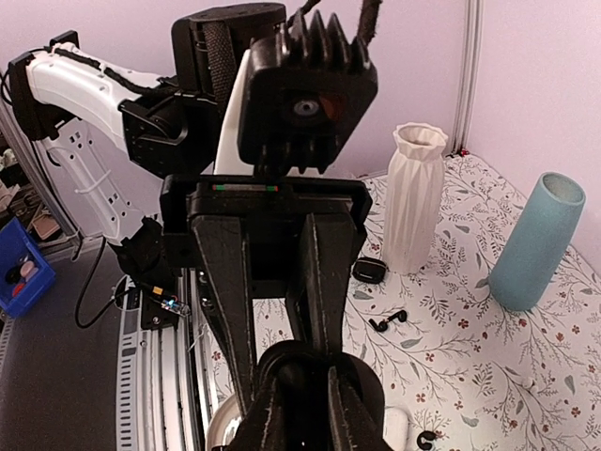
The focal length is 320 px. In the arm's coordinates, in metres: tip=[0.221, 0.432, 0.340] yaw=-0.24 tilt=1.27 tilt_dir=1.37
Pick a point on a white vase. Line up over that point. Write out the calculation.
White vase: pixel (416, 168)
Spot straight below the gripper: (306, 387)
Offset right in the image ~ 0.129 m
Offset up in the image ~ 0.289 m
Image right, in the arm's axes = (cos(yaw), sin(yaw)) = (cos(-0.24), sin(-0.24)) = (0.971, -0.238)
Image up, in the arm's axes = (-sin(yaw), cos(yaw)) = (0.238, 0.971)
Move = offset right * image right + offset up * image up = 0.129 * (0.971, -0.238) + 0.289 * (0.238, 0.971) = (0.194, 0.250) m
New position = tip + move = (0.221, 0.432) + (0.194, 0.250) = (0.415, 0.682) m
Distance to move = sqrt(0.194**2 + 0.250**2) = 0.316 m
Lined up before moving (within 0.02 m)? 0.316 >= 0.02, so no
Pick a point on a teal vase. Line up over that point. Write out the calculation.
Teal vase: pixel (539, 240)
Spot straight below the gripper: (306, 387)
Offset right in the image ~ 0.288 m
Offset up in the image ~ 0.199 m
Image right, in the arm's axes = (cos(yaw), sin(yaw)) = (cos(-0.24), sin(-0.24)) = (0.971, -0.238)
Image up, in the arm's axes = (-sin(yaw), cos(yaw)) = (0.238, 0.971)
Move = offset right * image right + offset up * image up = 0.288 * (0.971, -0.238) + 0.199 * (0.238, 0.971) = (0.327, 0.125) m
New position = tip + move = (0.221, 0.432) + (0.327, 0.125) = (0.548, 0.557) m
Distance to move = sqrt(0.327**2 + 0.125**2) = 0.350 m
Lined up before moving (within 0.02 m)? 0.350 >= 0.02, so no
